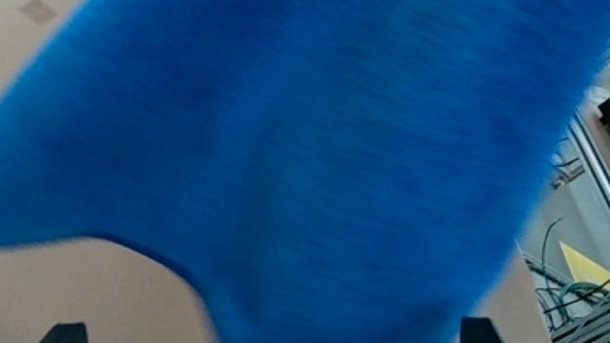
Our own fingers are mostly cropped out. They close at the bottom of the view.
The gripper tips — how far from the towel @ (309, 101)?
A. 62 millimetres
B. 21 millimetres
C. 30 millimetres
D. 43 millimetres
A.

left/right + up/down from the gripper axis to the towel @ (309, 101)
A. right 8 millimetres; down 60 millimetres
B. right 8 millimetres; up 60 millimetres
B.

